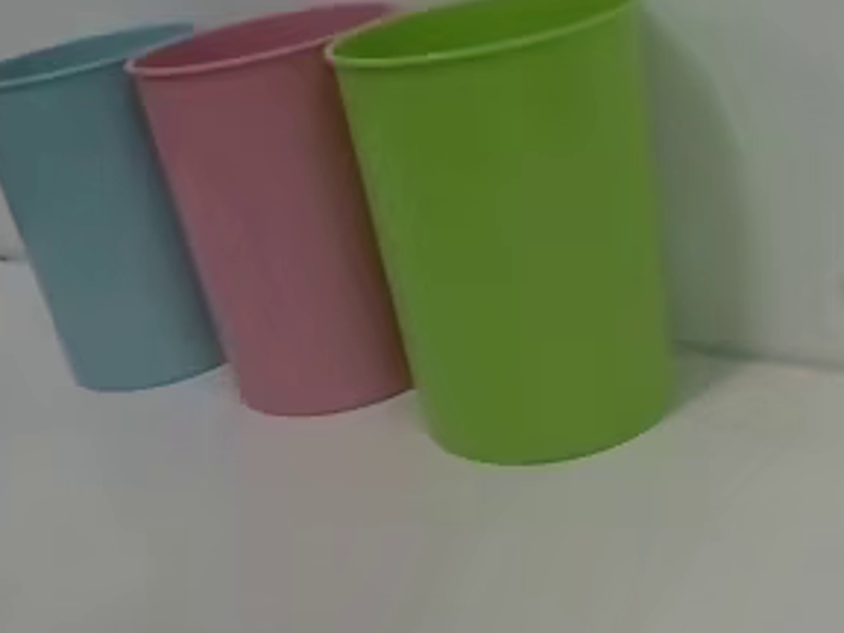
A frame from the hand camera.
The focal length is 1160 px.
Would the green bin at pixel (511, 194) make it through a 7 cm-wide passage?
=> no
how long the green bin at pixel (511, 194) in real life
Measure in centimeters. Number only.
=> 24.7
Which lies at the greater depth: the green bin at pixel (511, 194) or the light blue bin at pixel (71, 147)?
=> light blue bin
